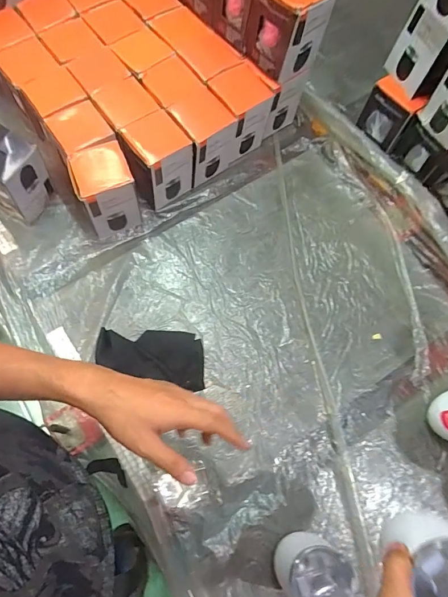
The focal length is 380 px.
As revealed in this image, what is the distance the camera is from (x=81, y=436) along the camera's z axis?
60.1 centimetres

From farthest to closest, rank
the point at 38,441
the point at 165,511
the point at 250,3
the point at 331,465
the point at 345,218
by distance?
the point at 345,218 > the point at 250,3 > the point at 331,465 > the point at 165,511 > the point at 38,441

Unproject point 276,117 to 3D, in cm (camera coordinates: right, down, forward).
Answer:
(10.4, -36.4, 84.1)

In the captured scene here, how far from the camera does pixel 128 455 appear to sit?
586 mm

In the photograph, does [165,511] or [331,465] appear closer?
[165,511]

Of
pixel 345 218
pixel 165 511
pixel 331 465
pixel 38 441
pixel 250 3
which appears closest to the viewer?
pixel 38 441

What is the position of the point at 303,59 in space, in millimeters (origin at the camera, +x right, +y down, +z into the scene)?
(135, -415, 737)

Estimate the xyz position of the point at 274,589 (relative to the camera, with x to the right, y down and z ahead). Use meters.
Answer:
(0.074, 0.428, 0.530)

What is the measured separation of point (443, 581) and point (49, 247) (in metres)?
0.743

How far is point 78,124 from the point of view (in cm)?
70.9

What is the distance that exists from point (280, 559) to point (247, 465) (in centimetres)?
13.6

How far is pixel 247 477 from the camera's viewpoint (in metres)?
0.590

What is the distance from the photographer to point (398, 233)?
32.87 inches

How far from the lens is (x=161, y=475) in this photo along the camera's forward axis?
55.0 cm

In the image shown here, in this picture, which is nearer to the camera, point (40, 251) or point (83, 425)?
point (83, 425)

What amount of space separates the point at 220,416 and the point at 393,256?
543mm

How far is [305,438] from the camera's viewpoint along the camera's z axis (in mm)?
624

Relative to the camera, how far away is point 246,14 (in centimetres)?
72.1

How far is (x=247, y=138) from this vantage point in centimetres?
80.0

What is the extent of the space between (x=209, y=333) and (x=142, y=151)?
0.329 metres

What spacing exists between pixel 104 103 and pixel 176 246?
28.8 centimetres

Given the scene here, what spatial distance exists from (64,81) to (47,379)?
61.0 centimetres
